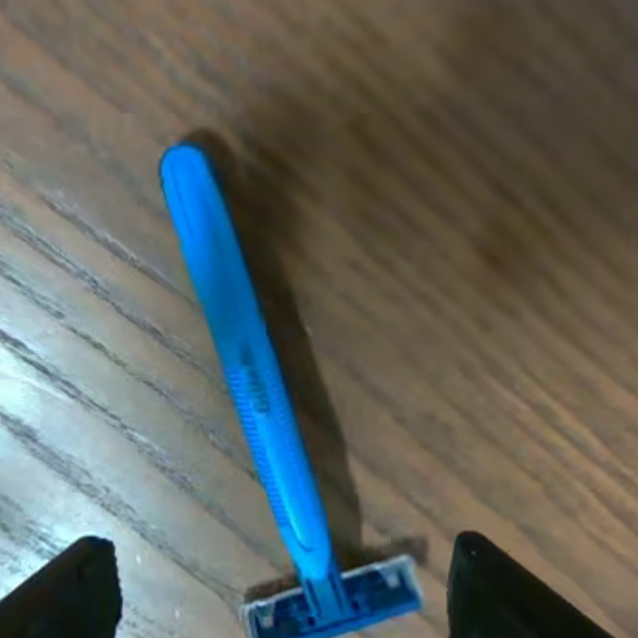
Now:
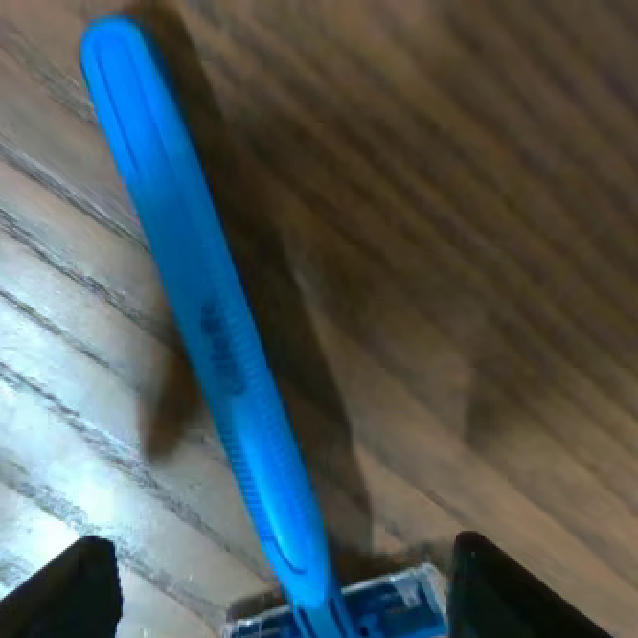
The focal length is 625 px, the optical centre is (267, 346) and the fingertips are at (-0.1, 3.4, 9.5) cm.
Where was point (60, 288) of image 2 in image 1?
[127, 332]
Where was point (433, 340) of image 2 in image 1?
[409, 375]
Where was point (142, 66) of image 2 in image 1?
[204, 181]
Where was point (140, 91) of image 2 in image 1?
[203, 199]
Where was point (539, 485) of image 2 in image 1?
[493, 491]
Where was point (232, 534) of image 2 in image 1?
[253, 529]
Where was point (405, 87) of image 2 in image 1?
[386, 190]
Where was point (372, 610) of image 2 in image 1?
[362, 590]
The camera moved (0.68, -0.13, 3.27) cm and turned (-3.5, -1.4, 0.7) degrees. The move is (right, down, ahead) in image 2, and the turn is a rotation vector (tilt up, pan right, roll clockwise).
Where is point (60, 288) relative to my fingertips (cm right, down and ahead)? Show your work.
In image 1: (127, 332)
Lens distortion: small
Without the rotation = (127, 332) rotated by (3.5, 1.4, -0.7) degrees = (142, 295)
Shift in x = 142 − 60 = 82 px
Pixels from centre = 142 − 267 = -125 px
Depth = (focal length × move right − pixels from centre × move ahead) ÷ shift = (625 × 0.68 − (-125) × 3.27) ÷ 82 = (425 − (-408.75)) ÷ 82 = 833.75 ÷ 82 = 10.2 cm
Right of the camera = (x − centre x) × depth ÷ focal length = (60 − 267) × 10.2 ÷ 625 = -3.4 cm
Down from the camera = (y − centre y) × depth ÷ focal length = (288 − 346) × 10.2 ÷ 625 = -0.9 cm
From the fingertips = (right, down, depth) − fingertips = (-3.4, -0.9, 10.2) − (-0.1, 3.4, 9.5) = (-3.3, -4.3, 0.7) cm
Between the fingers? no
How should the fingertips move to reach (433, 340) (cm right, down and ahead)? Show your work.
In image 1: (409, 375)
Lens distortion: small
Without the rotation = (409, 375) rotated by (3.5, 1.4, -0.7) degrees = (425, 335)
Shift in x = 425 − 433 = -8 px, too small to triangulate
Depth by eye ≈ 10.7 cm
Right of the camera = (x − centre x) × depth ÷ focal length = (433 − 267) × 10.7 ÷ 625 = 2.8 cm
Down from the camera = (y − centre y) × depth ÷ focal length = (340 − 346) × 10.7 ÷ 625 = -0.1 cm
From the fingertips = (right, down, depth) − fingertips = (2.8, -0.1, 10.7) − (-0.1, 3.4, 9.5) = (2.9, -3.5, 1.2) cm
Between the fingers? no
